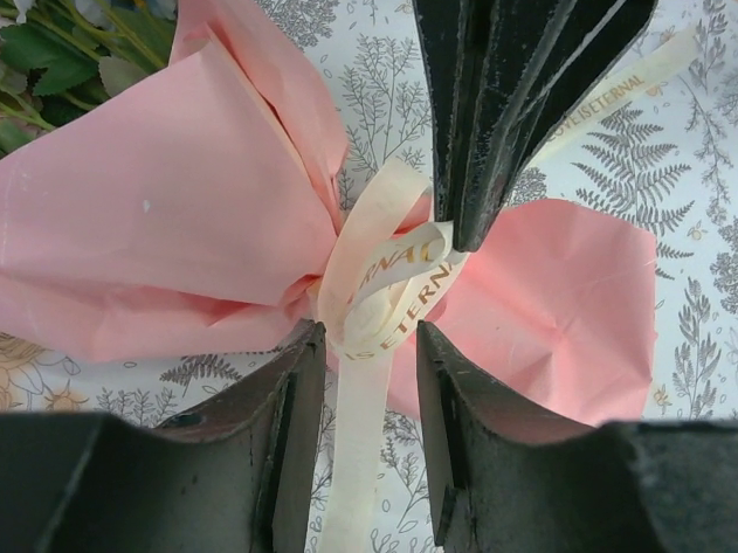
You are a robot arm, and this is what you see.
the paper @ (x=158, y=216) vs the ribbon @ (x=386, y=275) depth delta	0.024 metres.
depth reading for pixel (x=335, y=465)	0.259 metres.
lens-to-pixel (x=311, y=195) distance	0.199 metres.
